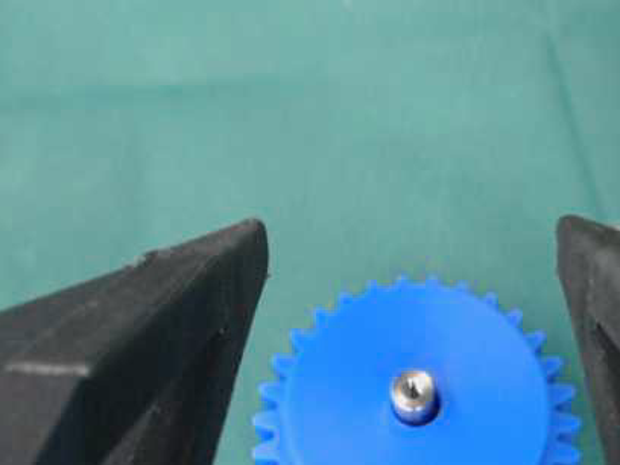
**How far away from the viewer does the shaft at pixel x=414, y=392 sit, in centimetres?**
24

**If I drew a straight line from the gear at pixel x=547, y=458 to the shaft at pixel x=414, y=392, how long would it be, in centimetres?**
4

